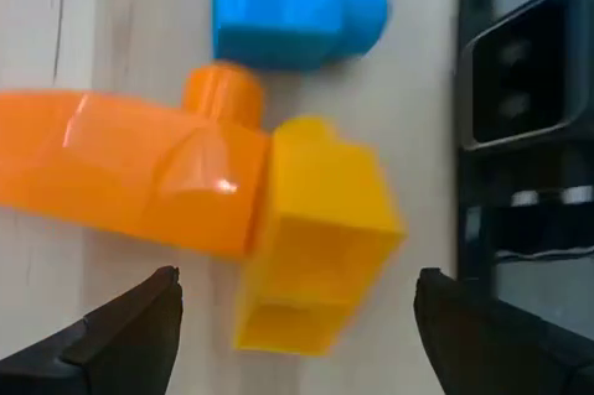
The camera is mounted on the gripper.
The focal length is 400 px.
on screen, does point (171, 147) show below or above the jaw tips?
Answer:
In the picture, point (171, 147) is above the jaw tips.
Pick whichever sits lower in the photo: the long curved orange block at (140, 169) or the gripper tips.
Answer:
The gripper tips are lower in the photo.
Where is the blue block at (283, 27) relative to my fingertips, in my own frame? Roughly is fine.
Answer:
The move is 0in left, 3in up and 1in forward.
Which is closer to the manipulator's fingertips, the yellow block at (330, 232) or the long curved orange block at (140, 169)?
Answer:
The yellow block is nearest.
